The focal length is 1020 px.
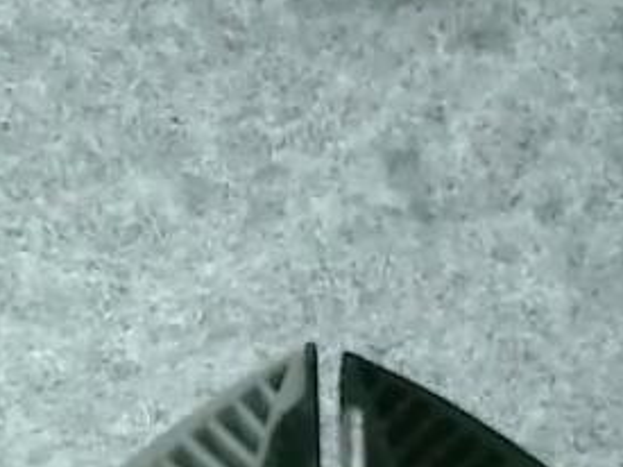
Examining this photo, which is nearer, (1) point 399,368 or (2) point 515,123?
(2) point 515,123

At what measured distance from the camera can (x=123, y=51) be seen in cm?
16.9

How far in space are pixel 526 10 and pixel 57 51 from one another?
7.7 cm

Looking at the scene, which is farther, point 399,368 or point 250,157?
point 399,368

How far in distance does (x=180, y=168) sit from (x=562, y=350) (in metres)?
0.083

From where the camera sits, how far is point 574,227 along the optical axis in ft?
0.611

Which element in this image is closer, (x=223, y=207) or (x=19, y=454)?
(x=223, y=207)

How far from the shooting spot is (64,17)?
0.166 m

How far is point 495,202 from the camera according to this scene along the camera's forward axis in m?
0.183

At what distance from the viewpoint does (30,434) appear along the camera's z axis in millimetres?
210

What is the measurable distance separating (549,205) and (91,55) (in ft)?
0.274

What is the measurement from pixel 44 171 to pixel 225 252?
0.034 metres

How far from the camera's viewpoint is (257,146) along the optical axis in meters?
0.178

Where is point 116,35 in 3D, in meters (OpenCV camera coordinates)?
(-0.031, -0.032, 0.168)

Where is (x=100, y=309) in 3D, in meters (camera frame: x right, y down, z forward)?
(-0.039, 0.014, 0.195)

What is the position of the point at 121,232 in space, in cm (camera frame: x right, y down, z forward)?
(-3.4, 0.0, 18.6)

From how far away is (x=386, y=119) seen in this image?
17.6 centimetres

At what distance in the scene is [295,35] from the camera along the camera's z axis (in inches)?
6.61

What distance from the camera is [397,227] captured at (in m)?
0.186

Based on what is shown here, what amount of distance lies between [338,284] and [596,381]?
0.057 meters

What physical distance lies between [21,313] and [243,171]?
0.166ft
